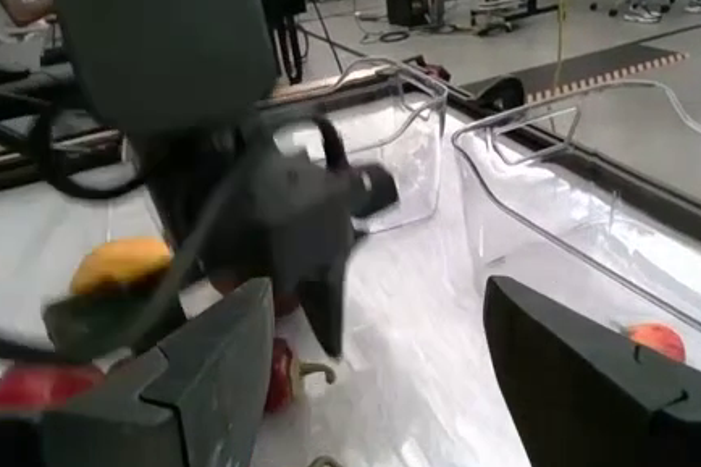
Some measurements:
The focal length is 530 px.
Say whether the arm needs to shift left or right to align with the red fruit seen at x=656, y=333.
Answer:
right
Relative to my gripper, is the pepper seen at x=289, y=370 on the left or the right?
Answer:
left
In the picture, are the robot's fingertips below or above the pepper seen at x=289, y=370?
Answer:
above
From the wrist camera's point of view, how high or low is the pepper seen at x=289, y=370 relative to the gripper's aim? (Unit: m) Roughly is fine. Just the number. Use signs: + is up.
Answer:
-0.14
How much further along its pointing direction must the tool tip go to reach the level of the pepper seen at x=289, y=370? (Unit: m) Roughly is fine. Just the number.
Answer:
0.17
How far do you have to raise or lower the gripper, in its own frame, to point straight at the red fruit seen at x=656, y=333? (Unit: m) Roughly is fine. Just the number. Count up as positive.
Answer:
-0.11
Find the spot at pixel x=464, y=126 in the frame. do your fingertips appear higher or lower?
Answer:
lower
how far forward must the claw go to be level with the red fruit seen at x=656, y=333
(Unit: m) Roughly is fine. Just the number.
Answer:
0.15
